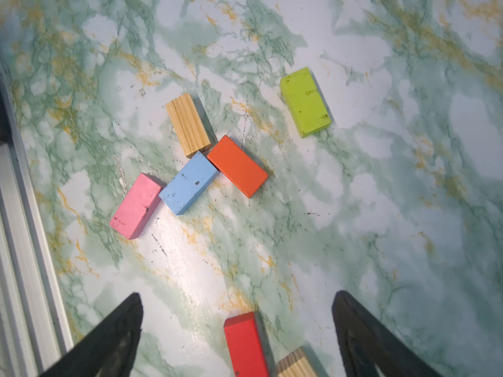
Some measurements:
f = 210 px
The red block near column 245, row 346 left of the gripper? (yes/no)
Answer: no
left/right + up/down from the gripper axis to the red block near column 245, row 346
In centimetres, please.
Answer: right 1.1 cm, then down 12.4 cm
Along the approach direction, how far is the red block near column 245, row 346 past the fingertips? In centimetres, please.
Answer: ~4.9 cm
